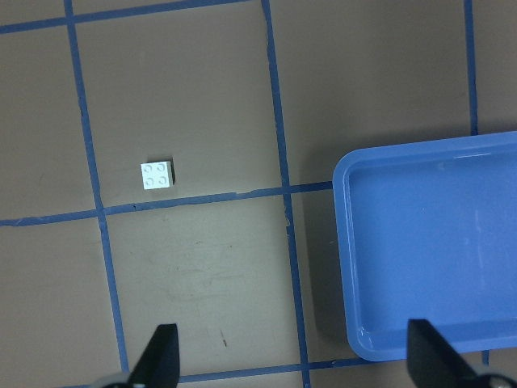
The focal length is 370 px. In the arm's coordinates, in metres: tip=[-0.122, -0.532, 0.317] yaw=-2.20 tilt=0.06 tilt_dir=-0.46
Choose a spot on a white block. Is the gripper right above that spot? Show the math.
White block: pixel (157, 174)
Where the gripper would land: (275, 225)
Offset right in the image: about -0.144 m
Offset up in the image: about 0.070 m
Image right, in the arm's axes = (cos(yaw), sin(yaw)) = (cos(-2.20), sin(-2.20)) = (-0.589, -0.808)
Image up, in the arm's axes = (-sin(yaw), cos(yaw)) = (0.808, -0.589)
Move = offset right * image right + offset up * image up = -0.144 * (-0.589, -0.808) + 0.070 * (0.808, -0.589) = (0.141, 0.075) m
Goal = tip + move = (-0.122, -0.532) + (0.141, 0.075) = (0.019, -0.457) m
Length of the move = sqrt(0.141^2 + 0.075^2) = 0.160 m
Lined up (within 0.02 m)? 0.160 >= 0.02, so no
